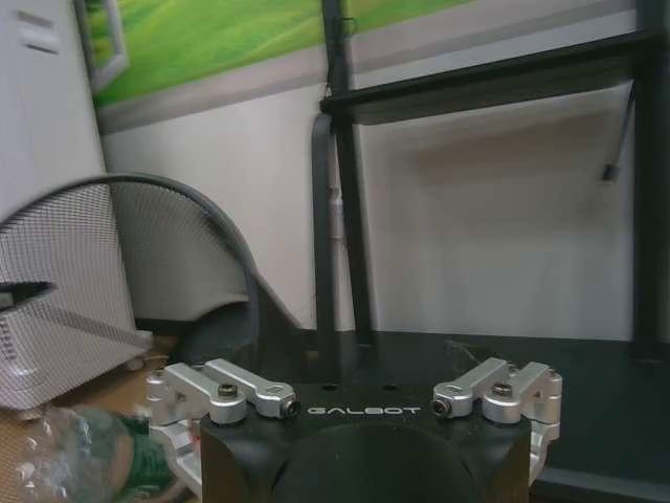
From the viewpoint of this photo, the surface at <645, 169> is sixty-six centimetres away.
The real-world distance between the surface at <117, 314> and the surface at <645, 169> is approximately one hundred eighteen centimetres.
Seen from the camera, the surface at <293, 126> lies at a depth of one hundred four centimetres.
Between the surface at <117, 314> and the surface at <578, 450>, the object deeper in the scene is the surface at <117, 314>.
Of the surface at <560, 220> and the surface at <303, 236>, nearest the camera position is the surface at <560, 220>.
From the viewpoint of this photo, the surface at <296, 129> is one hundred four centimetres away.
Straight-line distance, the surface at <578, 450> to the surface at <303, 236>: seventy-six centimetres.
